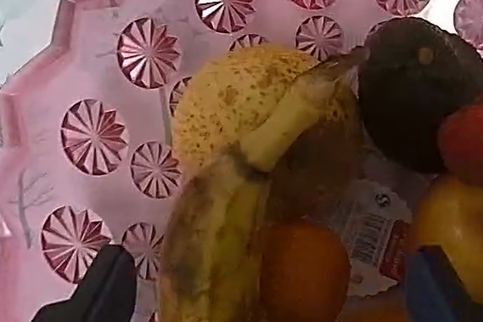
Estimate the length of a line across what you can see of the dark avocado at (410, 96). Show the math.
True size ≈ 5.1 cm
Edges: (378, 149), (450, 33)
Size in the image = sqrt((450 - 378)^2 + (149 - 33)^2) = 137 px
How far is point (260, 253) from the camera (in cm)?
15.5
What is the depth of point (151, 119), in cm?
21.0
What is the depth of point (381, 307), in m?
0.172
